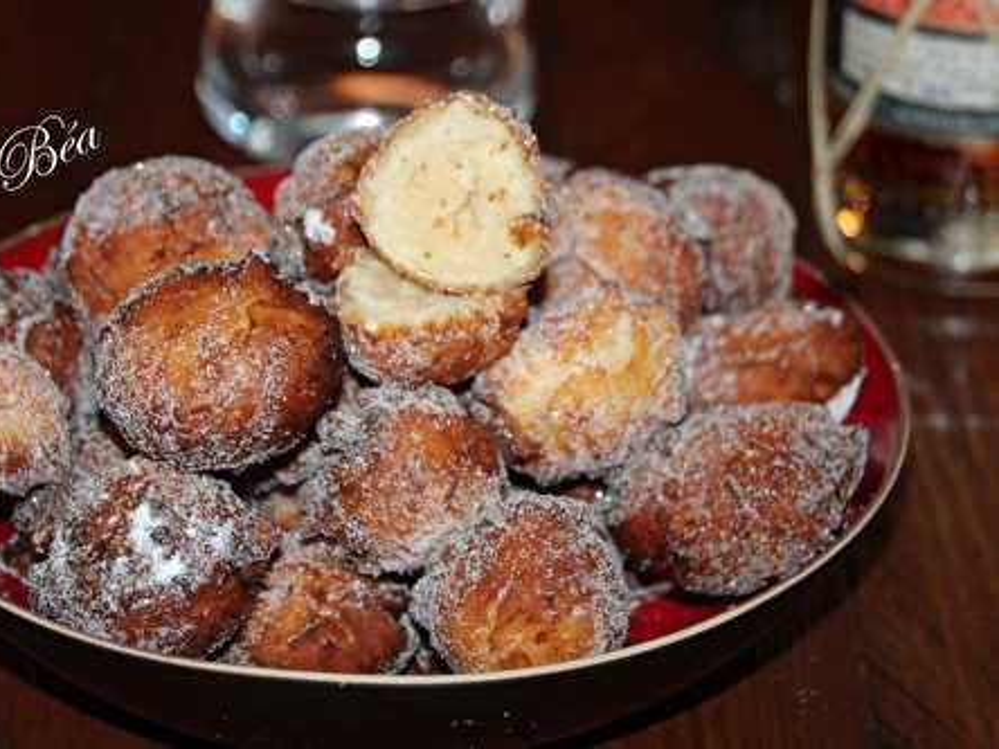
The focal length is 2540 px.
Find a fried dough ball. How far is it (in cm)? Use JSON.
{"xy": [739, 495], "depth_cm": 50.6}
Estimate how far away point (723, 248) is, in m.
0.57
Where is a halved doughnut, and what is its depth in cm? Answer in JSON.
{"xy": [457, 196], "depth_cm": 49.9}
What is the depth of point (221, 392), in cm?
48.2
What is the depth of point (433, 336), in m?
0.49
